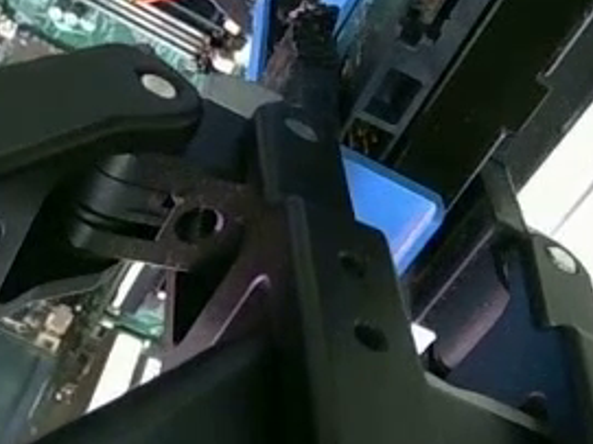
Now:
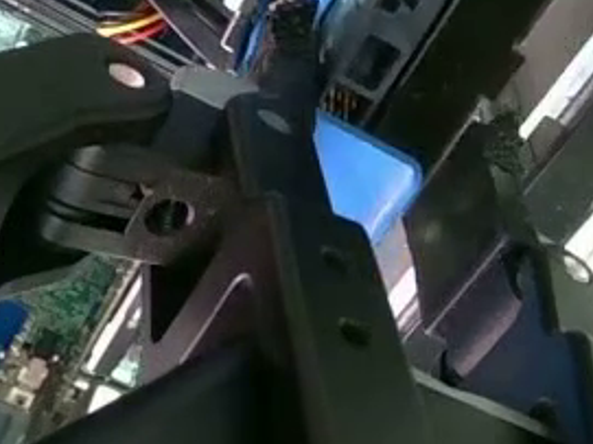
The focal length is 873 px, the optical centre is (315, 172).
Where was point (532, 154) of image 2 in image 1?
hidden
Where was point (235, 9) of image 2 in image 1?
out of view
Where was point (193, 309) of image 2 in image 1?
on the gripper
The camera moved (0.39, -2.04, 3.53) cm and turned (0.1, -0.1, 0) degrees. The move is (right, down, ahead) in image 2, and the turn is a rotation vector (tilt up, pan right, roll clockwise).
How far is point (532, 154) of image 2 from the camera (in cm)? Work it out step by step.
In image 1: hidden, so can't triangulate
Depth ≈ 21.4 cm
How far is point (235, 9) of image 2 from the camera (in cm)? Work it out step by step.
In image 1: out of view, so can't triangulate
Depth ≈ 22.4 cm
